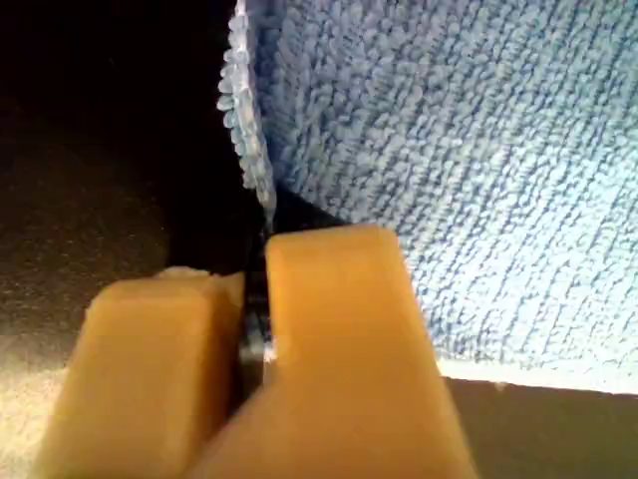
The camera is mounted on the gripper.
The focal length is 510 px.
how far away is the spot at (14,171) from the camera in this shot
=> ~14cm
